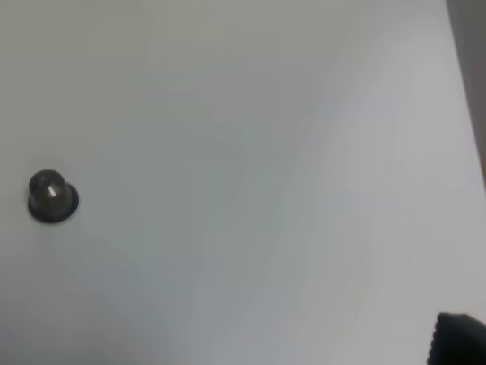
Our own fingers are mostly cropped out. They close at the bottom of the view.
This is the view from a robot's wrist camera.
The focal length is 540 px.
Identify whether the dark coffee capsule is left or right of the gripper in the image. left
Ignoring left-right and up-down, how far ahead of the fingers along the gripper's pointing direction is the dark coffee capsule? 25.3 centimetres
